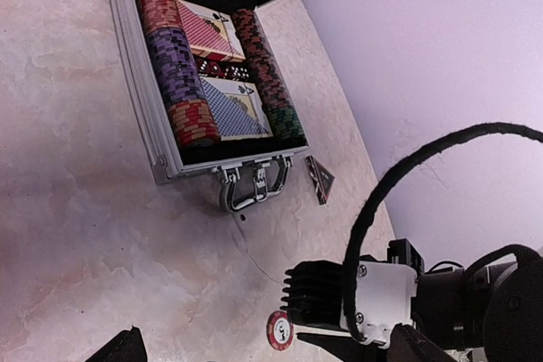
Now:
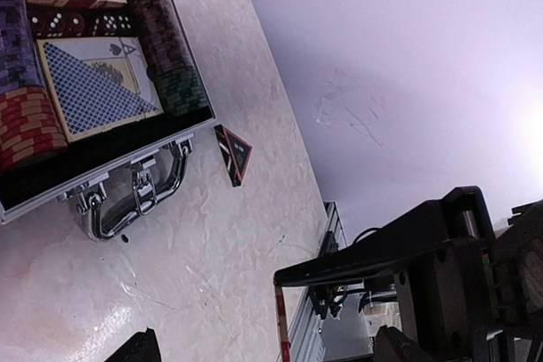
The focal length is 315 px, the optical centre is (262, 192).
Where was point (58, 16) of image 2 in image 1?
[204, 62]
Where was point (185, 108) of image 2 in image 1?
[289, 134]
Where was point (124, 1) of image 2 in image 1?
[243, 57]
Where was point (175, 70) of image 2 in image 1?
[281, 108]
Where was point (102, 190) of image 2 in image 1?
[237, 173]
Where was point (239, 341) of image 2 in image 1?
hidden
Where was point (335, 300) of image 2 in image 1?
hidden
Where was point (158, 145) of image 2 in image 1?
[272, 154]
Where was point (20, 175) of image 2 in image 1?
[192, 149]
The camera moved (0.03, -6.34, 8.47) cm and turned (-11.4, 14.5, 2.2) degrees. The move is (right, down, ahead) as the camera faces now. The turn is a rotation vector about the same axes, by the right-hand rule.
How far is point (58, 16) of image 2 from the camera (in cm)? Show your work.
In image 1: (204, 62)
Lens distortion: too large to triangulate
Depth ≈ 14.5 cm
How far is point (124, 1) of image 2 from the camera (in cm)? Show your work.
In image 1: (243, 57)
Lens distortion: too large to triangulate
Depth ≈ 19.5 cm
